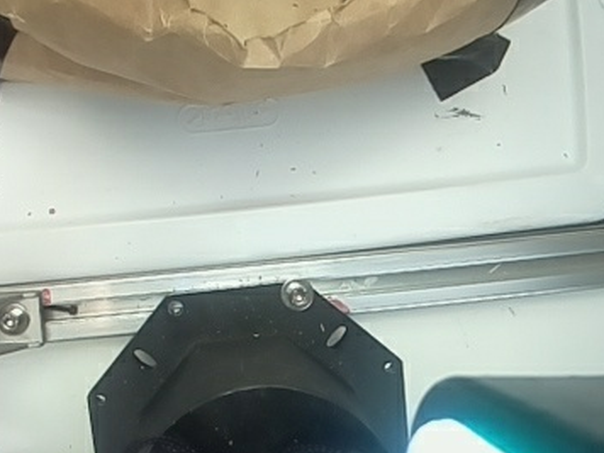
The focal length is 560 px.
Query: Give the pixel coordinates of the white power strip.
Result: no white power strip in this image
Query: How far is the aluminium rail at [375, 282] from me, looking through this camera?
Result: approx. 279 millimetres
Query: Along the viewing direction, how far away is the surface at [279, 167]?
Result: approx. 272 millimetres
Query: what is distance of the surface at [85, 268] to the camera
Result: approx. 248 millimetres
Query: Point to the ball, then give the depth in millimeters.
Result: not in frame
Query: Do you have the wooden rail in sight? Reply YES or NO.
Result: NO
